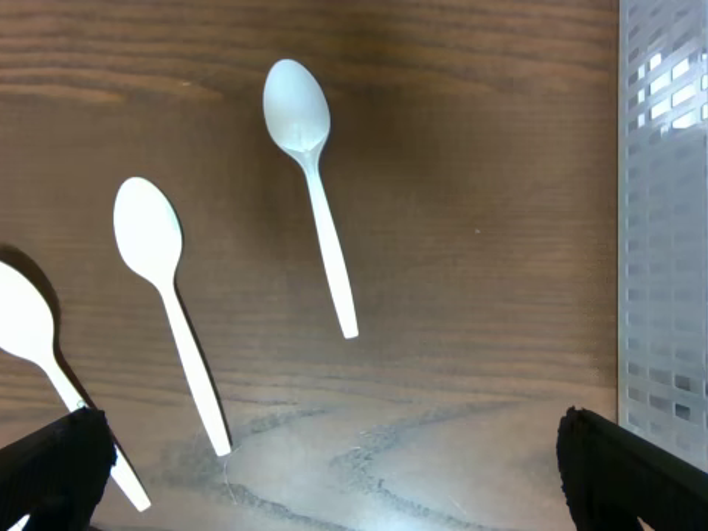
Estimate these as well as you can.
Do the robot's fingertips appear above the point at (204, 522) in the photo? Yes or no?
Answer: Yes.
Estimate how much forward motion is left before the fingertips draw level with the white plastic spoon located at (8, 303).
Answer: 0.162 metres ahead.
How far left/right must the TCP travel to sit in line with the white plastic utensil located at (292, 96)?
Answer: Probably 0.021 metres to the left.
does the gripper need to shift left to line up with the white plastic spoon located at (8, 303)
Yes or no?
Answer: Yes.
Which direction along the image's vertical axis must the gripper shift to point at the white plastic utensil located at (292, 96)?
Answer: Up, toward the white plastic utensil located at (292, 96).
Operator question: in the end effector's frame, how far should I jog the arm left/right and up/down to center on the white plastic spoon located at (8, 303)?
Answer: Shift 0.182 metres to the left and 0.065 metres down.
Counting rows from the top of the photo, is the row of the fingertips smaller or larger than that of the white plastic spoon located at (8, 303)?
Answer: The row number is larger for the fingertips.
